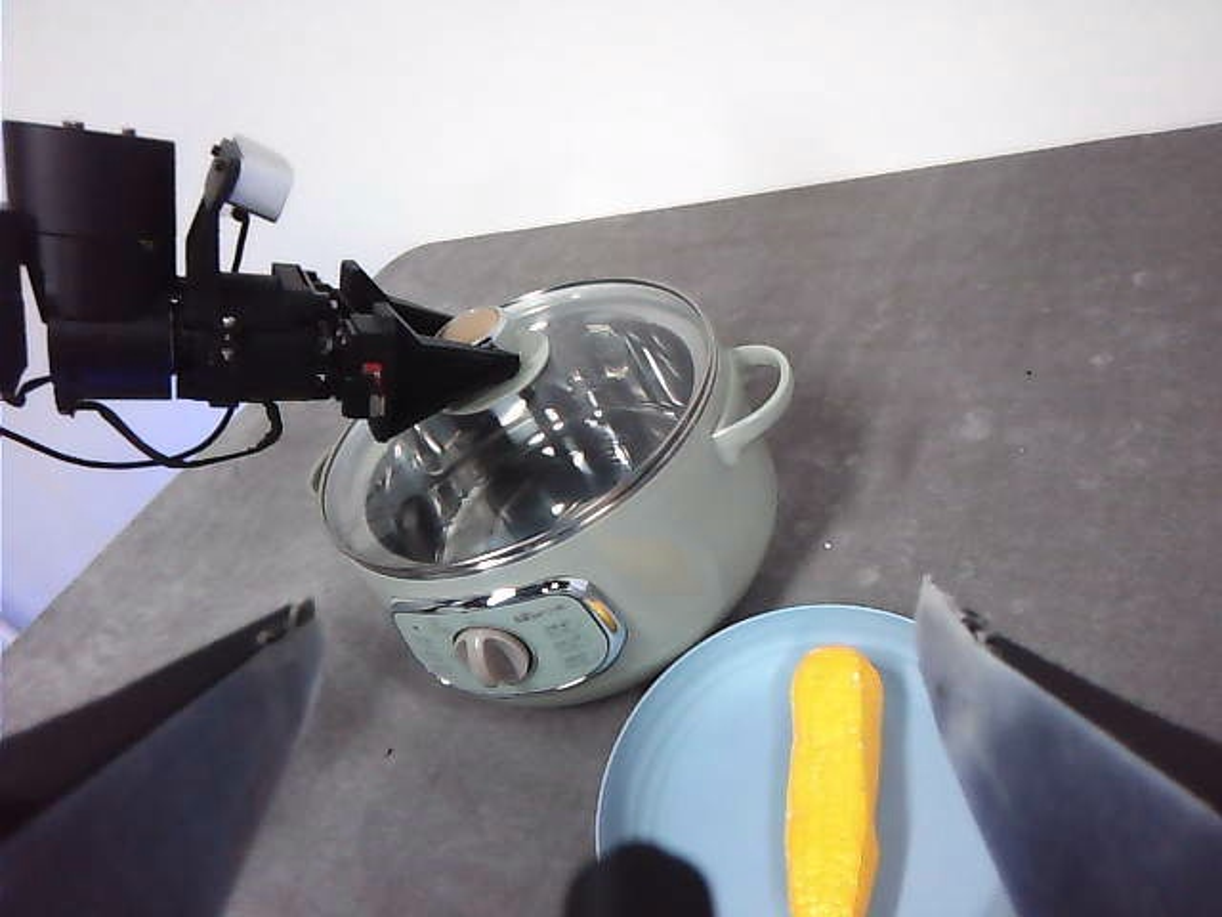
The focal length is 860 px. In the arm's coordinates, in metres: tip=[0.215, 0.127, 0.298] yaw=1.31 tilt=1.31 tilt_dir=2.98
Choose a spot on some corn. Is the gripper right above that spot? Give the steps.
Corn: pixel (835, 774)
Going straight down, the gripper lands: below the picture
Offset right in the picture ≈ 0.011 m
Offset up in the picture ≈ 0.119 m
Picture right, in the arm's axes = (cos(yaw), sin(yaw)) = (cos(1.31), sin(1.31)) = (0.258, 0.966)
Picture up, in the arm's axes = (-sin(yaw), cos(yaw)) = (-0.966, 0.258)
Move = offset right × picture right + offset up × picture up = 0.011 × (0.258, 0.966) + 0.119 × (-0.966, 0.258) = (-0.112, 0.041) m
Goal = tip + move = (0.215, 0.127) + (-0.112, 0.041) = (0.103, 0.168) m
Distance to move = √((-0.112)² + 0.041²) = 0.119 m
Lined up (within 0.02 m)? 0.119 ≥ 0.02, so no
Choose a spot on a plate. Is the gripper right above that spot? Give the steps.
Plate: pixel (688, 805)
Going straight down, the gripper lands: below the picture
Offset right in the picture ≈ -0.063 m
Offset up in the picture ≈ 0.139 m
Picture right, in the arm's axes = (cos(yaw), sin(yaw)) = (cos(1.31), sin(1.31)) = (0.258, 0.966)
Picture up, in the arm's axes = (-sin(yaw), cos(yaw)) = (-0.966, 0.258)
Move = offset right × picture right + offset up × picture up = -0.063 × (0.258, 0.966) + 0.139 × (-0.966, 0.258) = (-0.151, -0.025) m
Goal = tip + move = (0.215, 0.127) + (-0.151, -0.025) = (0.064, 0.102) m
Distance to move = √((-0.151)² + (-0.025)²) = 0.153 m
Lined up (within 0.02 m)? 0.153 ≥ 0.02, so no
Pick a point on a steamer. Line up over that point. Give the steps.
Steamer: pixel (631, 518)
Going straight down, the gripper lands: below the picture
Offset right in the picture ≈ -0.052 m
Offset up in the picture ≈ 0.213 m
Picture right, in the arm's axes = (cos(yaw), sin(yaw)) = (cos(1.31), sin(1.31)) = (0.258, 0.966)
Picture up, in the arm's axes = (-sin(yaw), cos(yaw)) = (-0.966, 0.258)
Move = offset right × picture right + offset up × picture up = -0.052 × (0.258, 0.966) + 0.213 × (-0.966, 0.258) = (-0.219, 0.005) m
Goal = tip + move = (0.215, 0.127) + (-0.219, 0.005) = (-0.004, 0.132) m
Distance to move = √((-0.219)² + 0.005²) = 0.219 m
Already lined up (within 0.02 m)? 0.219 ≥ 0.02, so no
